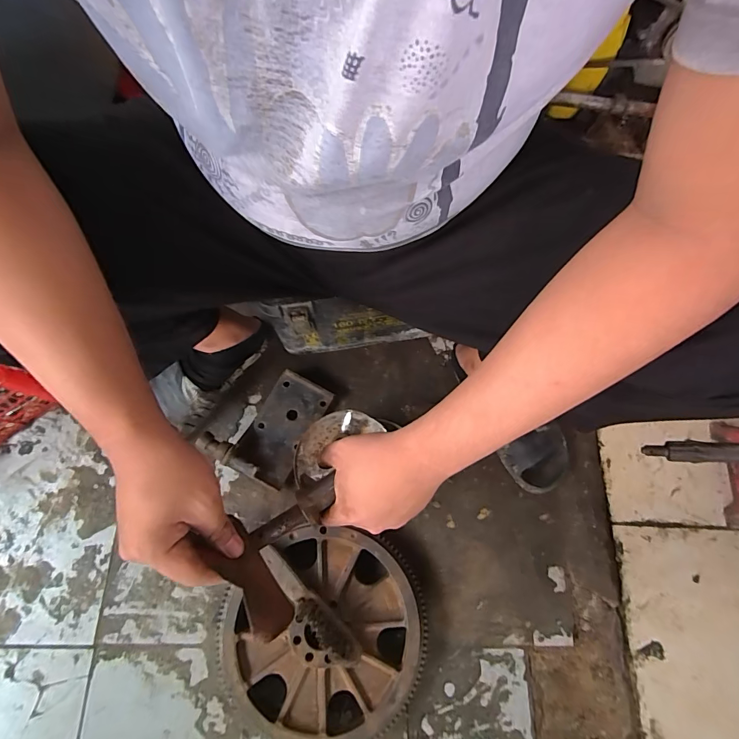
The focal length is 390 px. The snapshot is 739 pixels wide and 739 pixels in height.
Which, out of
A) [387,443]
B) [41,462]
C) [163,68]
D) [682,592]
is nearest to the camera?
[163,68]

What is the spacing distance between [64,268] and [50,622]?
645 millimetres

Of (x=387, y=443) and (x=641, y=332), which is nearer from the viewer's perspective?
(x=641, y=332)

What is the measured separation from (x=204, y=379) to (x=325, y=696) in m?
0.523

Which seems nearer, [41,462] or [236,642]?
[236,642]

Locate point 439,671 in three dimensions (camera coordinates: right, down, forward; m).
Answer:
(0.108, 0.466, 0.597)

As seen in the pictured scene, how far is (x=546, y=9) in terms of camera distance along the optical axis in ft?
0.548

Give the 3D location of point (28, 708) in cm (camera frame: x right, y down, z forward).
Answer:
(-50.4, 50.2, 58.0)

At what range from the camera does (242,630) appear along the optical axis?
0.584 metres

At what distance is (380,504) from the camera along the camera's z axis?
34.5cm

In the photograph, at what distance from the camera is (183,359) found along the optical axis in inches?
26.13

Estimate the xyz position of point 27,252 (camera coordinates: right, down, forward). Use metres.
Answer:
(-0.232, -0.079, 0.264)

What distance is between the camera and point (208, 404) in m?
0.719

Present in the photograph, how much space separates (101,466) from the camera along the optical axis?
2.303ft

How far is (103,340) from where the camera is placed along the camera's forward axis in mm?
302

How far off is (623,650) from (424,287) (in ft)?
2.152

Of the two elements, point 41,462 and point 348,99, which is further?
point 41,462

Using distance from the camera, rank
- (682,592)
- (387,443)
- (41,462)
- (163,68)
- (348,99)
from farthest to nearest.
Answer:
1. (41,462)
2. (682,592)
3. (387,443)
4. (163,68)
5. (348,99)

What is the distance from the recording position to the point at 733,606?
2.028ft

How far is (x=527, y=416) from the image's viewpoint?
0.952 ft

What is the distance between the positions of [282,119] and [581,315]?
22.9 centimetres

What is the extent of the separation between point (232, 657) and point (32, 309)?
550 millimetres

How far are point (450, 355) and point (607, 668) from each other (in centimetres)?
56.0
